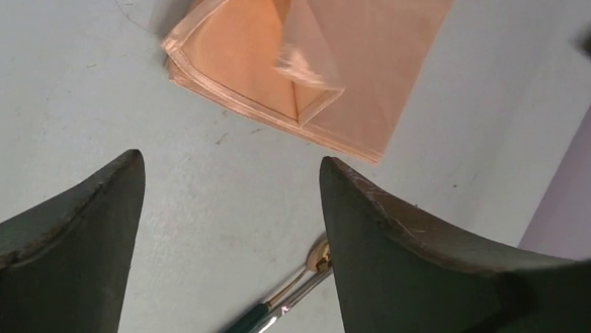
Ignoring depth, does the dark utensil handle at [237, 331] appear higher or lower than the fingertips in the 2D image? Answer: lower
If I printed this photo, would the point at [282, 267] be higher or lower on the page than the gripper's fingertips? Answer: lower
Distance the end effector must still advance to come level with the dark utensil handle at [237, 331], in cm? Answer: 1.4 cm
